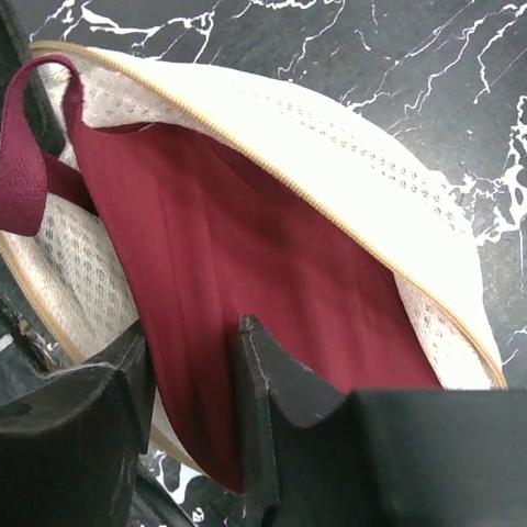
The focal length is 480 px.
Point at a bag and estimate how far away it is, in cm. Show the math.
Pixel: (227, 203)
Edges: (34, 308), (415, 159)
Apparent span = sqrt((415 - 34)^2 + (308 - 159)^2) = 409 px
Physical span: about 13.5 cm
Depth = focal length * physical span / apparent span = 480 * 13.5 / 409 = 15.8 cm
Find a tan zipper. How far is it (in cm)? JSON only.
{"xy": [244, 148], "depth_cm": 13.0}
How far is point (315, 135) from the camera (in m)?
0.142
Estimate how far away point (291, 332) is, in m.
0.164
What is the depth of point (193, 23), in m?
0.254
